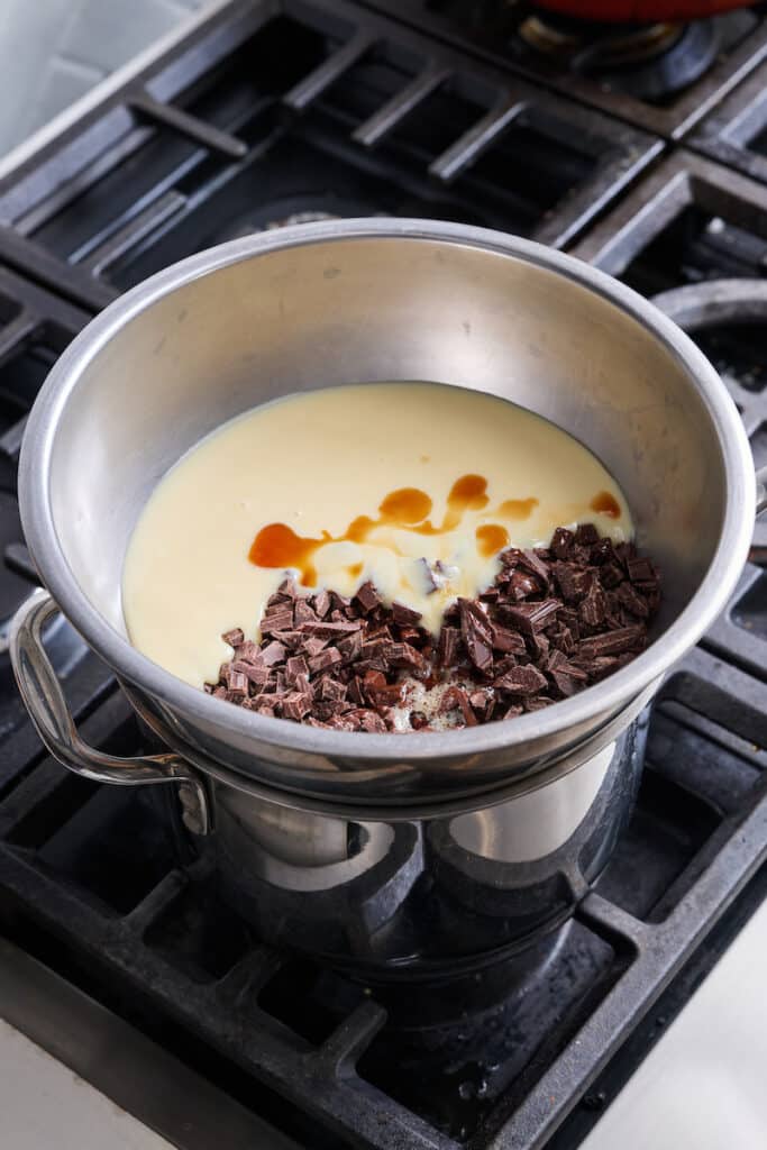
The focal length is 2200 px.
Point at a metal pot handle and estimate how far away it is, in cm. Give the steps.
Location: (66, 732)
Endpoints: (9, 640), (198, 833)
Span in the image = sqrt((198 - 9)**2 + (833 - 640)**2) = 270 px
Physical span ~ 8.9 cm
Distance from the camera = focal length * physical span / span in the image = 2200 * 8.9 / 270 = 72.5 cm
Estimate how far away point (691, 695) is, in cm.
83.1
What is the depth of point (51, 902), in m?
0.779
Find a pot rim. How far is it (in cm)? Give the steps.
Location: (386, 741)
Endpoints: (18, 483), (749, 523)
Span in the image = sqrt((749 - 18)**2 + (523 - 483)**2) = 732 px
Physical span ~ 23.1 cm
Distance from the camera = focal length * physical span / span in the image = 2200 * 23.1 / 732 = 69.4 cm
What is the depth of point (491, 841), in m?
0.723
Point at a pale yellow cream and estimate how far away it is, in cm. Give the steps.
Location: (344, 486)
Endpoints: (127, 566), (585, 448)
Span in the image = sqrt((585 - 127)**2 + (566 - 448)**2) = 473 px
Physical span ~ 17.8 cm
Distance from the camera = focal length * physical span / span in the image = 2200 * 17.8 / 473 = 82.8 cm
